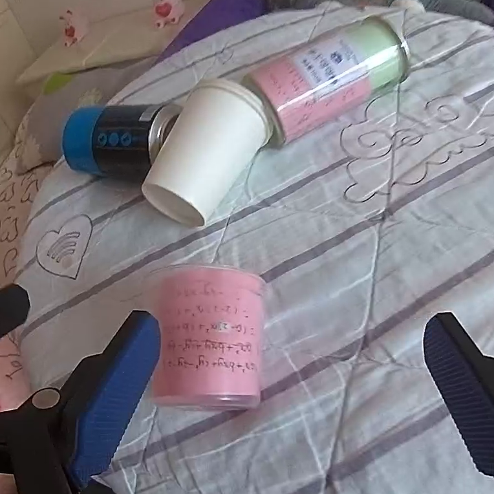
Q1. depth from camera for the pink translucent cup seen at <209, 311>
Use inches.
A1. about 7 inches

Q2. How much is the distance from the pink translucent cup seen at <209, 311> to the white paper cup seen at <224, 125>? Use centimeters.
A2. about 14 centimeters

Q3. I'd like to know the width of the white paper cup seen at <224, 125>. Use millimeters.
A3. about 61 millimeters

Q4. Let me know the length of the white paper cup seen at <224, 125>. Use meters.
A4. about 0.11 meters

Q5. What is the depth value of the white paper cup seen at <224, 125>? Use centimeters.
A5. about 28 centimeters

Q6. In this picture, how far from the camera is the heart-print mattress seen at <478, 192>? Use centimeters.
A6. about 26 centimeters

